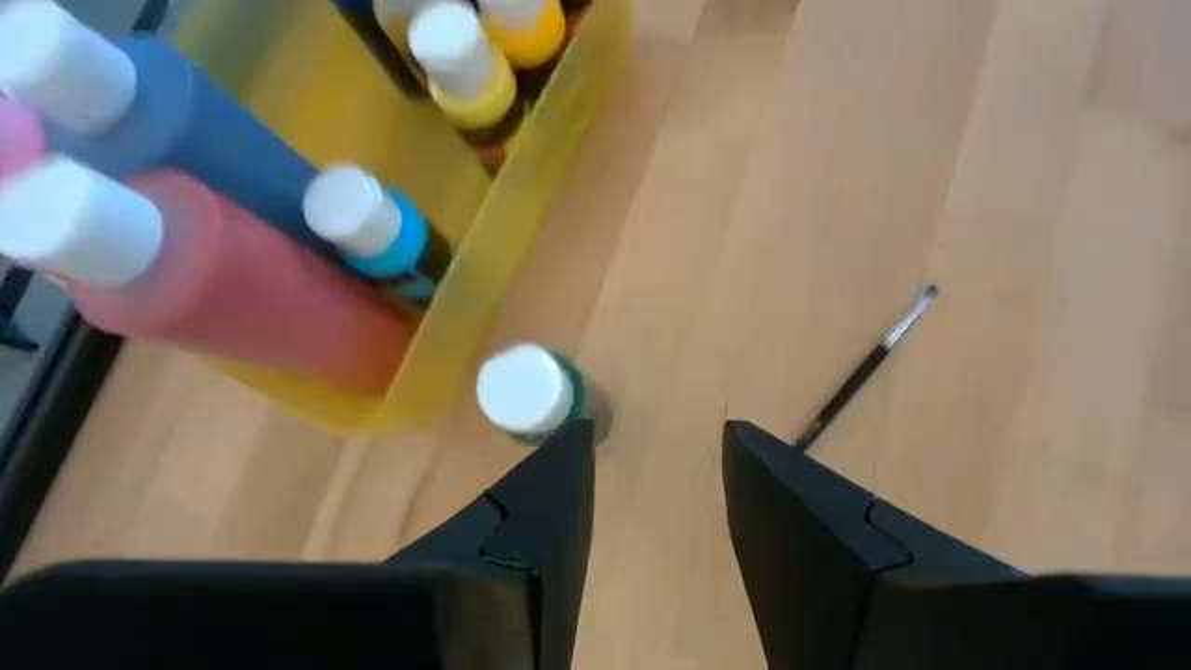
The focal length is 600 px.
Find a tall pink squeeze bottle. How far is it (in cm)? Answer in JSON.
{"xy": [188, 276], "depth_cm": 16.4}
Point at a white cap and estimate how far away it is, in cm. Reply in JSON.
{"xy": [80, 224], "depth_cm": 14.2}
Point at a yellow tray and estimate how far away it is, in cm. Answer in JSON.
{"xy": [283, 54], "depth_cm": 34.5}
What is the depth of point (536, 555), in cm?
6.1
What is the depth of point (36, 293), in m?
1.32
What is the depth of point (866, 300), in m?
0.27
